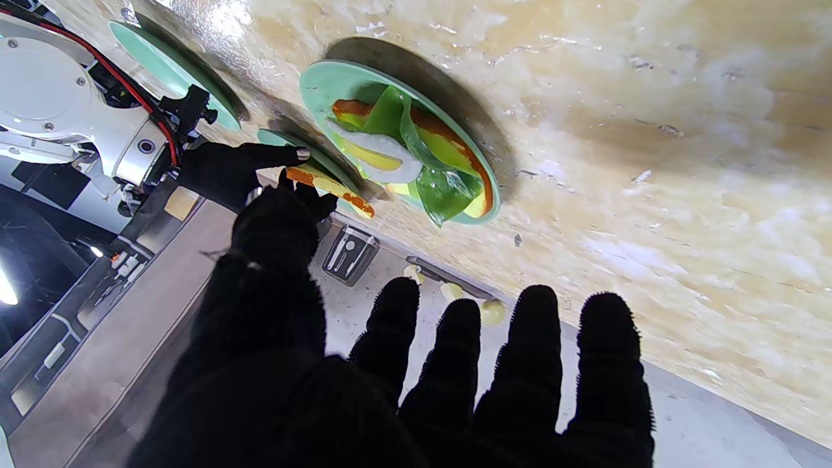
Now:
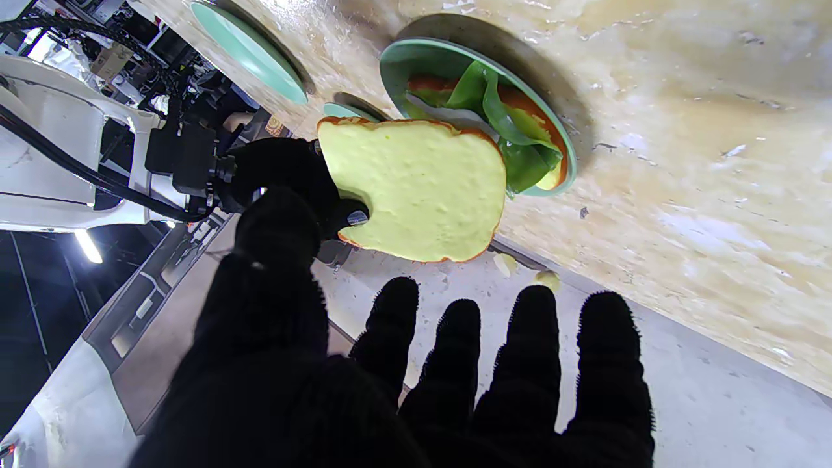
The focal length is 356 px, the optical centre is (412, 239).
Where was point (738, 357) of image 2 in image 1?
[675, 379]
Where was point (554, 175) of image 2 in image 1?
[479, 202]
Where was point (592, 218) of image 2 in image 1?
[526, 245]
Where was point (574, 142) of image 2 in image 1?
[495, 168]
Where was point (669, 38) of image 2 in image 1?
[567, 63]
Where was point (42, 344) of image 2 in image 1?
out of view
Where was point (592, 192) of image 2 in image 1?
[522, 219]
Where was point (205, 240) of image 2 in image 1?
[132, 276]
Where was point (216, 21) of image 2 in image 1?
[139, 43]
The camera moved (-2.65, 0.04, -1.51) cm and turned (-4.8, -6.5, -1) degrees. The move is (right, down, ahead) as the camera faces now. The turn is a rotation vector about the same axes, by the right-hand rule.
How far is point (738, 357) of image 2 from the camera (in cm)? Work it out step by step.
Same point in image 1: (675, 379)
Lens distortion: small
Corrected for the turn = (675, 379) rotated by (4.8, 6.5, 1) degrees = (731, 362)
Parallax in x = 731 − 738 = -7 px, too small to triangulate
Estimated depth ≈ 46.5 cm
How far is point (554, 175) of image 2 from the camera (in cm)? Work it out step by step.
Same point in image 1: (479, 202)
Lens distortion: small
Corrected for the turn = (479, 202) rotated by (4.8, 6.5, 1) degrees = (524, 172)
Parallax in x = 524 − 554 = -30 px
Pixels from centre = 524 − 412 = 112 px
Depth = (focal length × move right − pixels from centre × move ahead) / parallax = (356 × (-2.65) − 112 × (-1.51)) / (-30) = (-943.4 − (-169.12)) / (-30) = -774.28 / (-30) = 25.8 cm
